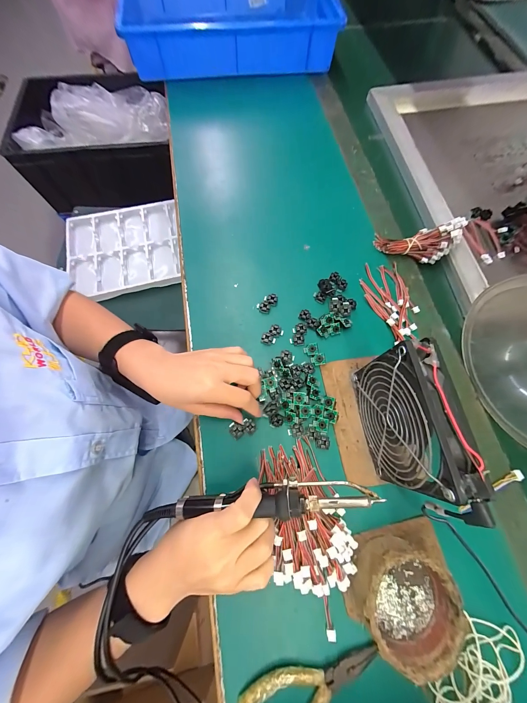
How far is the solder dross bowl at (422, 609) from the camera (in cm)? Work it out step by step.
Opposite edges: (416, 550), (417, 685)
Actual size parallel to the image plane ≈ 12.3 cm
Apparent size = √((417 - 416)² + (685 - 550)²) = 135 px
Focal length ≈ 250 px
Distance from the camera = focal length · actual size / apparent size = 250 · 12.3 / 135 = 22.8 cm
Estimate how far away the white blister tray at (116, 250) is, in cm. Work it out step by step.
Opposite edges: (66, 262), (178, 244)
Actual size parallel to the image plane ≈ 32.1 cm
Apparent size = √((178 - 66)² + (262 - 244)²) = 113 px
Distance from the camera = focal length · actual size / apparent size = 250 · 32.1 / 113 = 71.0 cm
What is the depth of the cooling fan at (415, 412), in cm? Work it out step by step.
Opposite edges: (402, 340), (463, 505)
Actual size parallel to the image plane ≈ 16.7 cm
Apparent size = √((463 - 402)² + (505 - 340)²) = 176 px
Distance from the camera = focal length · actual size / apparent size = 250 · 16.7 / 176 = 23.7 cm
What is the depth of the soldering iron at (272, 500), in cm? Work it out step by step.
Opposite edges: (177, 500), (384, 500)
Actual size parallel to the image plane ≈ 18.8 cm
Apparent size = 384 - 177 = 207 px
Distance from the camera = focal length · actual size / apparent size = 250 · 18.8 / 207 = 22.7 cm
